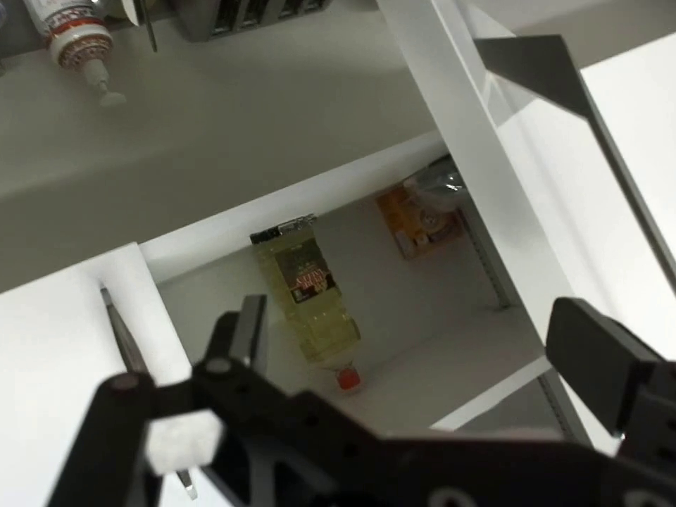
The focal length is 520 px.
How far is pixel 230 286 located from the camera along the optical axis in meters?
0.758

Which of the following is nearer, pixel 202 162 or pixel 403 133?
pixel 202 162

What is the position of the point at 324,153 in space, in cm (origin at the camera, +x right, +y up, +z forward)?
(-2.4, 17.9, 92.1)

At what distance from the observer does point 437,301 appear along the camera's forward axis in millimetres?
901

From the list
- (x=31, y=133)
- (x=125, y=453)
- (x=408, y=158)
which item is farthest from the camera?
(x=31, y=133)

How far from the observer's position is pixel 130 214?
2.565 ft

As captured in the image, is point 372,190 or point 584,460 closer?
point 584,460

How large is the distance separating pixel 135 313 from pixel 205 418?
0.343m

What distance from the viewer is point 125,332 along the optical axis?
0.407m

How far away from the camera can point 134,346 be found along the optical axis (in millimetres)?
411

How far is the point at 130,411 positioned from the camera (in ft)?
0.316

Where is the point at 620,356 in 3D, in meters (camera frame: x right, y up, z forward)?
(0.069, -0.025, 0.132)

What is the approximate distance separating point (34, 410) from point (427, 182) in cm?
59.3

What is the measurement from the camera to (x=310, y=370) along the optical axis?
0.797m

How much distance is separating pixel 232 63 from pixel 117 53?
0.611ft

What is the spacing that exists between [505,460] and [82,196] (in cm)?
79.6

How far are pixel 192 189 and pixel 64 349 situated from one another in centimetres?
46.7

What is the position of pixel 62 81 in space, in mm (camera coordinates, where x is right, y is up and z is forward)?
(-424, 265, 772)

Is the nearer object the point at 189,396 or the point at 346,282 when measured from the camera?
the point at 189,396

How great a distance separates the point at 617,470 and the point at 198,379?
7.8 cm

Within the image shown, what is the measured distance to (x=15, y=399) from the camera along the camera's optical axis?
376mm

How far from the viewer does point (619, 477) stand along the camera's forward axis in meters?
0.080

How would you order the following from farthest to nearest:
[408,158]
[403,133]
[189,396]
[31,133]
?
1. [403,133]
2. [31,133]
3. [408,158]
4. [189,396]
